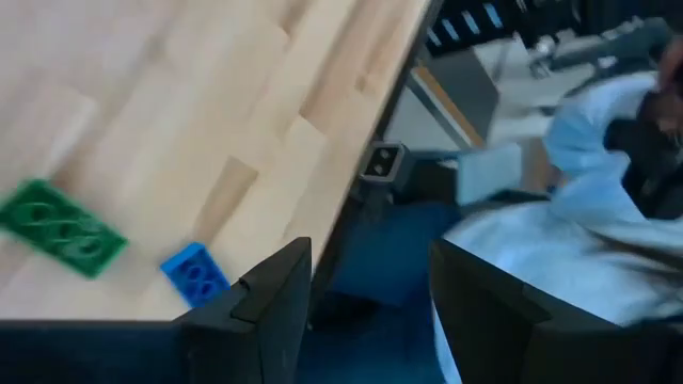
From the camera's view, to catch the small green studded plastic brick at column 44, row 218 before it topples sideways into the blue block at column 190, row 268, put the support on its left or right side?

Right.

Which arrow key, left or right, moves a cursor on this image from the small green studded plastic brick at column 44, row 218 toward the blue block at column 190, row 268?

Right.

